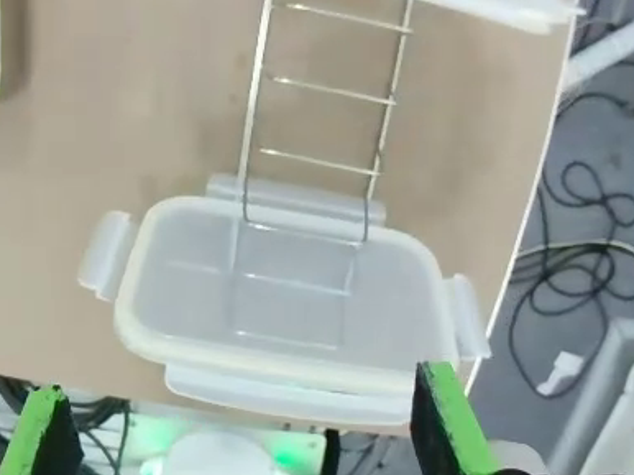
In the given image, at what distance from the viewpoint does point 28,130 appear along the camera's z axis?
391mm

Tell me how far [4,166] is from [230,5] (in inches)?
8.03

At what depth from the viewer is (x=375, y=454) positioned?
1604mm

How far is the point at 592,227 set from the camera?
1.47 metres

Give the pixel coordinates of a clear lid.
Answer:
(273, 296)

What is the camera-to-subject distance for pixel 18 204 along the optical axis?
1.342 feet

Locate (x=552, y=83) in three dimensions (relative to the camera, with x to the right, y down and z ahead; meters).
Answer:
(0.173, -0.112, 0.404)

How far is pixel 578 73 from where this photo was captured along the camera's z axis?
1342 mm

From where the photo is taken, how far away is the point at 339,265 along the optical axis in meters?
0.39

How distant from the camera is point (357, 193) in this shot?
0.42 meters

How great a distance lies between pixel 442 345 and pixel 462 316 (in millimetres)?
37

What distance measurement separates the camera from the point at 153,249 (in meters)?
0.35

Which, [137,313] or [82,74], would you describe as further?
[82,74]

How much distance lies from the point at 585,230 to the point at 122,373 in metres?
1.34

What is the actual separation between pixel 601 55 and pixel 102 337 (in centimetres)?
135.7

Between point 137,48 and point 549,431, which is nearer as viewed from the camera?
point 137,48

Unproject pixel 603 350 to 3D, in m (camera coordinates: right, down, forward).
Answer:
(0.840, 0.321, 1.585)

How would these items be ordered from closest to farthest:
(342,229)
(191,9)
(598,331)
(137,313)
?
(137,313), (191,9), (342,229), (598,331)
